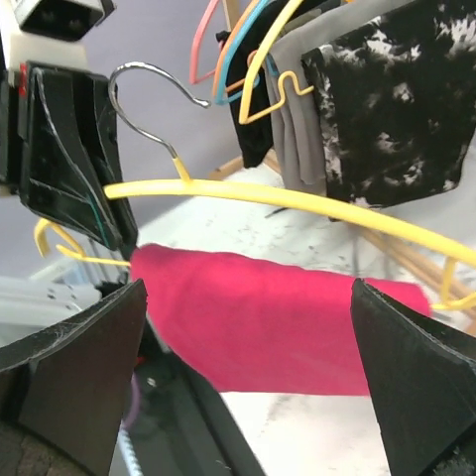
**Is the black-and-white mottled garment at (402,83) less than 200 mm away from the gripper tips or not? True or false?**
False

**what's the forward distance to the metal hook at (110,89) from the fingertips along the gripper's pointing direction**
Approx. 18.5 cm.

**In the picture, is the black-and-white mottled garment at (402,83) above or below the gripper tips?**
Above.

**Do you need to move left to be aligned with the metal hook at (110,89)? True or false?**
True

